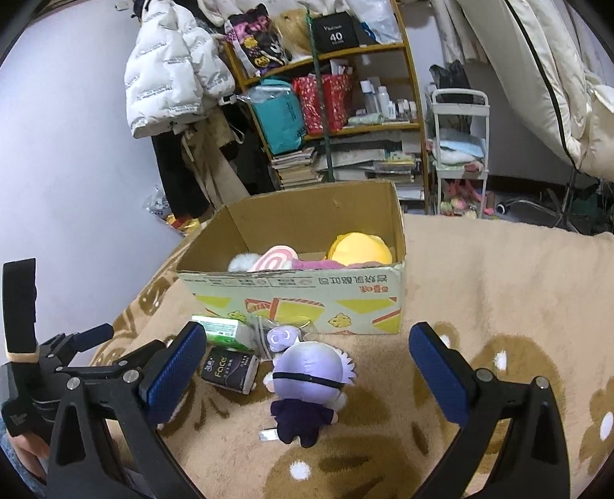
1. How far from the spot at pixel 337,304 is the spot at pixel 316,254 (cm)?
Around 15.4 centimetres.
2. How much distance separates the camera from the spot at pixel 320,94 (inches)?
Somewhere near 29.5 inches.
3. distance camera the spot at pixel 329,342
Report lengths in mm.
Depth: 261 millimetres.
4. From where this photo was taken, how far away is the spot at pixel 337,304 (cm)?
Roughly 22.2 centimetres.
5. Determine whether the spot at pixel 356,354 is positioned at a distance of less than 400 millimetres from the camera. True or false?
true
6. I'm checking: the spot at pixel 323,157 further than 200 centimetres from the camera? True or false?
false
